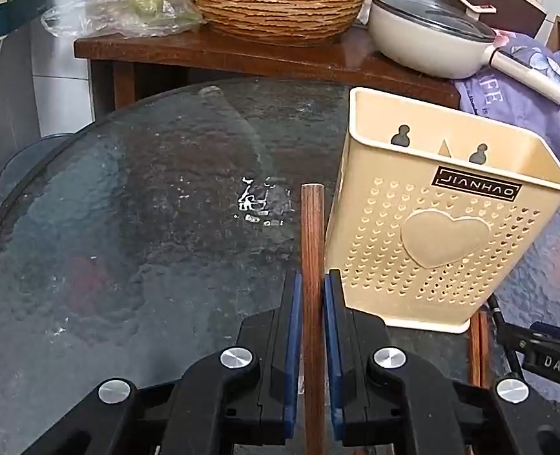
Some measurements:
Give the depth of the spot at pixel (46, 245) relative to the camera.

30.8 centimeters

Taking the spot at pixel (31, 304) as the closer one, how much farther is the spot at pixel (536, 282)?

8.1 centimeters

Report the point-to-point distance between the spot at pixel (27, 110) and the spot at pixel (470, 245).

97.6 centimeters

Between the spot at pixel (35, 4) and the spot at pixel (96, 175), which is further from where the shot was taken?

the spot at pixel (35, 4)

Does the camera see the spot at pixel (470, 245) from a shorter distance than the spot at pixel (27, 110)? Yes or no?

yes

